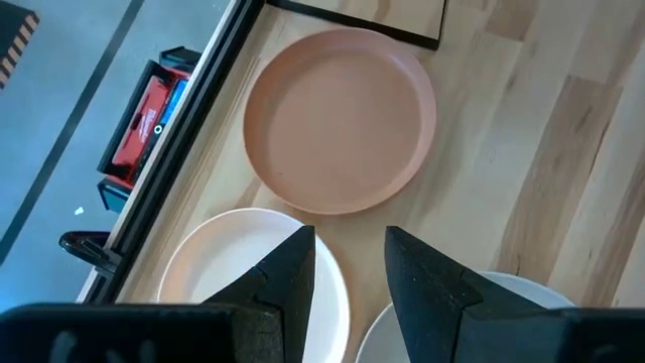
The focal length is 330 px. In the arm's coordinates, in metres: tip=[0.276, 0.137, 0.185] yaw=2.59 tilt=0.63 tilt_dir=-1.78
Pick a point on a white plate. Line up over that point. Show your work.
White plate: pixel (238, 236)
Spot straight below the gripper: (389, 256)
Error right in the picture ≈ -0.148 m
Error up in the picture ≈ 0.021 m
Picture right, in the arm's axes = (cos(yaw), sin(yaw)) = (cos(2.59), sin(2.59)) = (-0.852, 0.524)
Picture up, in the arm's axes = (-sin(yaw), cos(yaw)) = (-0.524, -0.852)
Move = error right · picture right + error up · picture up = -0.148 · (-0.852, 0.524) + 0.021 · (-0.524, -0.852) = (0.115, -0.095) m
Goal = tip + move = (0.276, 0.137) + (0.115, -0.095) = (0.391, 0.042) m
Length of the move = √(0.115² + (-0.095)²) = 0.149 m
Lined up before moving (within 0.02 m)? 0.149 ≥ 0.02, so no
